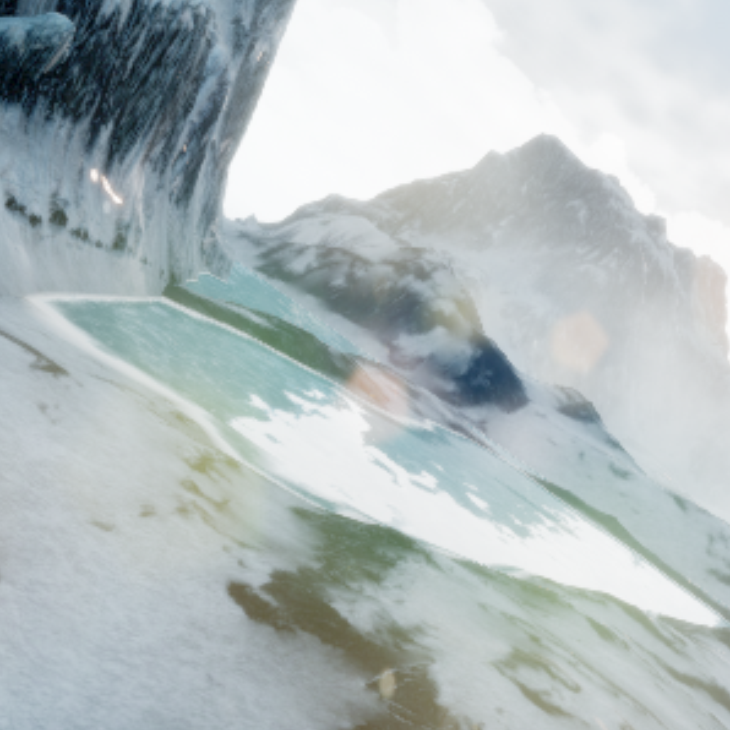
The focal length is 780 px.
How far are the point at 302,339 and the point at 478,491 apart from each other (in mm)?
6830

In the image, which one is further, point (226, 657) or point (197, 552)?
point (197, 552)

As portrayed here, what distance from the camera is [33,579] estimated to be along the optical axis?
5102 millimetres

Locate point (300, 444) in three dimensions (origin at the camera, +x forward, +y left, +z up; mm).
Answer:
(14918, 1080, -1495)

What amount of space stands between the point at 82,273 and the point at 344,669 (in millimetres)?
11076

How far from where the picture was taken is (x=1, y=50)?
13112mm

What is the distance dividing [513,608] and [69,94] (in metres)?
11.7

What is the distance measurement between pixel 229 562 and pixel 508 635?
2.88 m

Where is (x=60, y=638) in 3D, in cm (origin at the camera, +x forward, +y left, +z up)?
(473, 166, -154)

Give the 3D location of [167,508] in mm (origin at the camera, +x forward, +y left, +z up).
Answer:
(7077, 1618, -1238)

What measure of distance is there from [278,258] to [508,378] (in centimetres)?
1441

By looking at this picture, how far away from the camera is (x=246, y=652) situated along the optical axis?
5469mm

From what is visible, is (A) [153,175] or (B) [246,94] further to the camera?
(B) [246,94]

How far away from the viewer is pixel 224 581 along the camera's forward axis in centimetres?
626

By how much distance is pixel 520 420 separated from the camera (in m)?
38.2

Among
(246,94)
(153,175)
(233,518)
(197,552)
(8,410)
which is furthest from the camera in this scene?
(246,94)

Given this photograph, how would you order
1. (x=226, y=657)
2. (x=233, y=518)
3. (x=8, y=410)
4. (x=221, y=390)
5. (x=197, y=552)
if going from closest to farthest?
(x=226, y=657) → (x=197, y=552) → (x=8, y=410) → (x=233, y=518) → (x=221, y=390)

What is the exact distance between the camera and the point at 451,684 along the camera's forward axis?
5.91 meters

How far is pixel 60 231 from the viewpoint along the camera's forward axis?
14.4 meters

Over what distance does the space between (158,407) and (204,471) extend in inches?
72.0

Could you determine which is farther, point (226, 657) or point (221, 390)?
point (221, 390)

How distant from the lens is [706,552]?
33102 mm

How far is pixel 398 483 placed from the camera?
16826 mm
